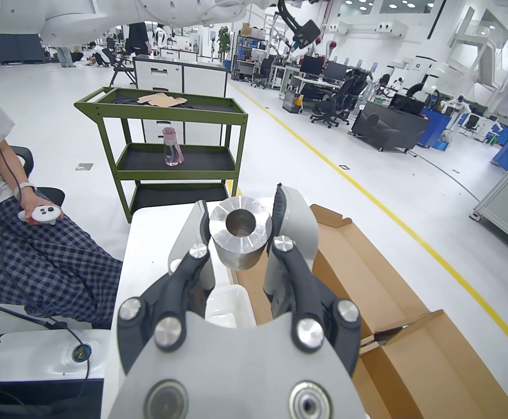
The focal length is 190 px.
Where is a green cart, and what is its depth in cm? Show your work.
Pixel: (174, 175)
Edge pixels: (106, 157), (246, 123)
Span in the image = √((246 - 106)² + (157 - 123)²) = 144 px
Real span ≈ 69.1 cm
Depth = focal length · real span / span in the image = 190 · 69.1 / 144 = 91.2 cm
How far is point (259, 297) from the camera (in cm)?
41.7
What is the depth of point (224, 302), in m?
0.364
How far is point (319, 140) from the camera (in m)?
3.074
